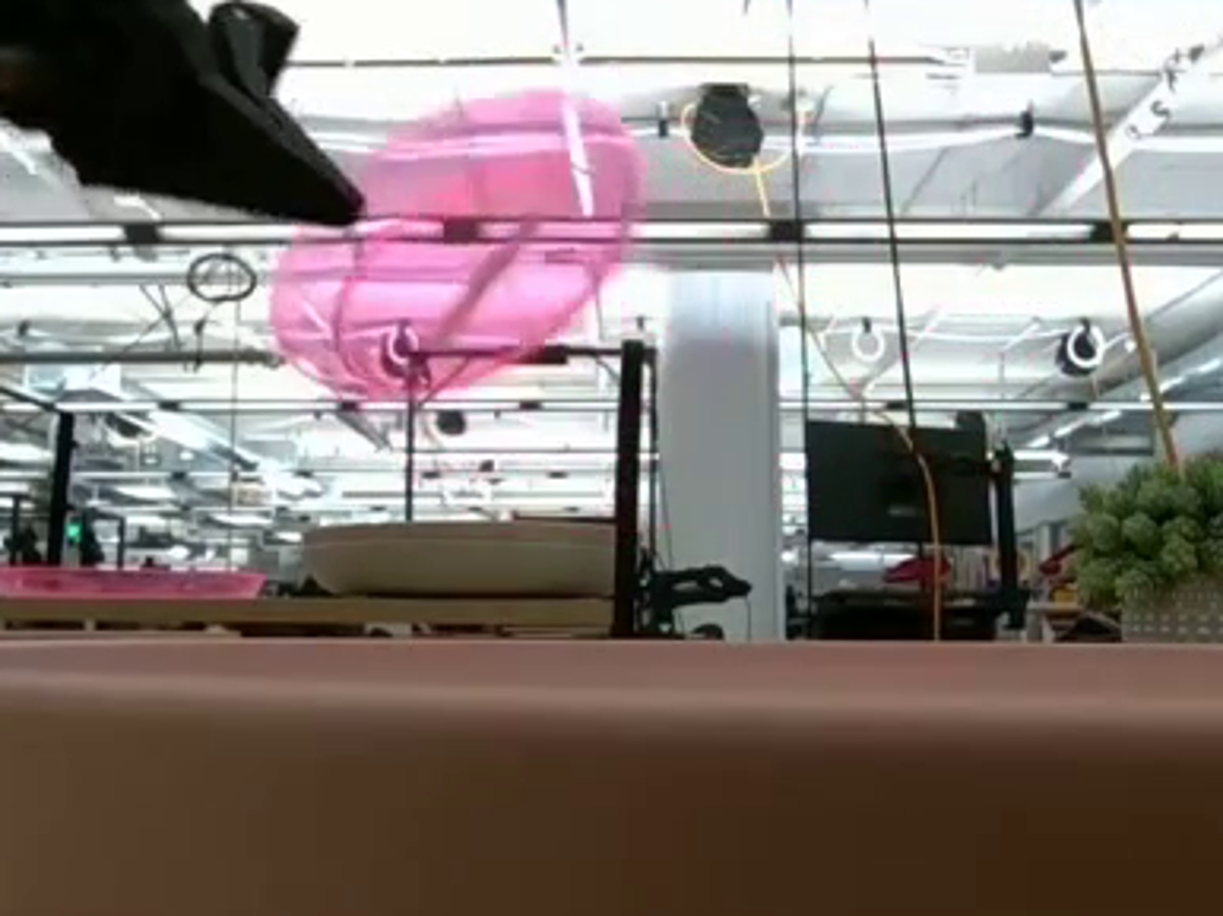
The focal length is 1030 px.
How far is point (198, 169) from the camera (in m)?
0.318
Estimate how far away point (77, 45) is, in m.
0.290
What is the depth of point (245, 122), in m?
0.312
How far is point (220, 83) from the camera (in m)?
0.313
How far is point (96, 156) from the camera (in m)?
0.302
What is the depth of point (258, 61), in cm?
34.1
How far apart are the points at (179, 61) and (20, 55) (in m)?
0.043
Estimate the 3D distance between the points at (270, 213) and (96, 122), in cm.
5.3
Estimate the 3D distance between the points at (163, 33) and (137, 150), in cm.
3.6
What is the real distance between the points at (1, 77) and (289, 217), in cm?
8.2
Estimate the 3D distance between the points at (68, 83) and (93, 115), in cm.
1.0
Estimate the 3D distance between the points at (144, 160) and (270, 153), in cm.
3.8
